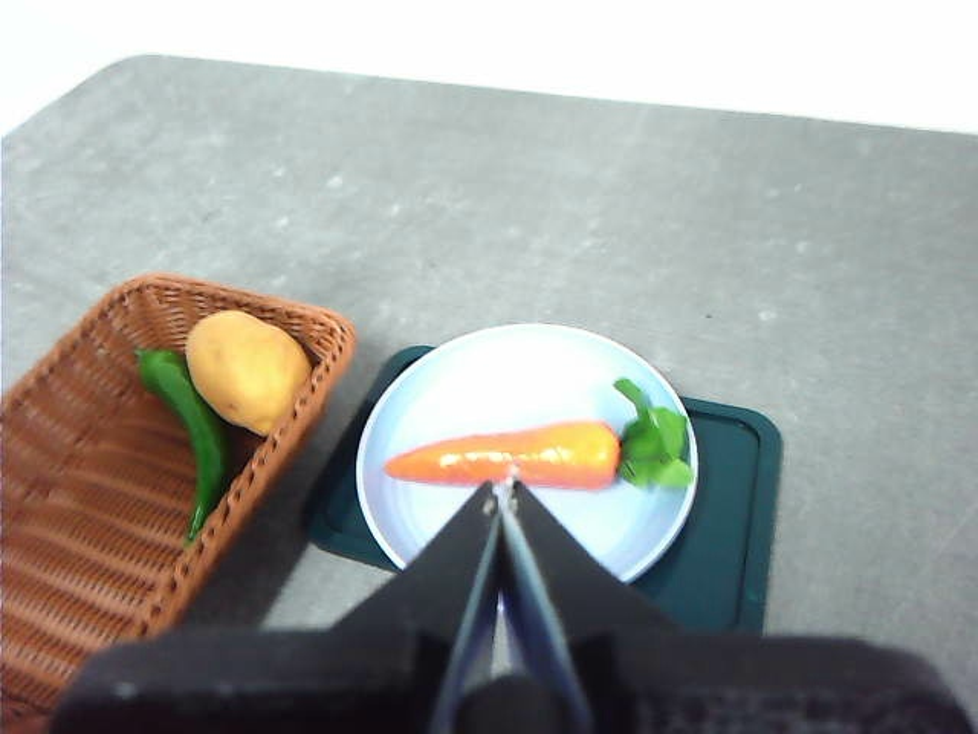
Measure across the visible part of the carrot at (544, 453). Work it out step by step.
Physical span: about 12.0 cm
Endpoints: (415, 449), (620, 456)
Span in pixels = sqrt((620 - 415)^2 + (456 - 449)^2) = 205 px
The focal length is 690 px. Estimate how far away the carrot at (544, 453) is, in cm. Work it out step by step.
Depth = focal length * physical span / span in pixels = 690 * 12.0 / 205 = 40.4 cm
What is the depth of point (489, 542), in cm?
10.3
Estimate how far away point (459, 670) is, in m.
0.081
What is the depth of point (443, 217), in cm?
60.8
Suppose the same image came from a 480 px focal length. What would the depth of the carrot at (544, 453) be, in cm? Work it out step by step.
Depth = focal length * physical span / span in pixels = 480 * 12.0 / 205 = 28.1 cm
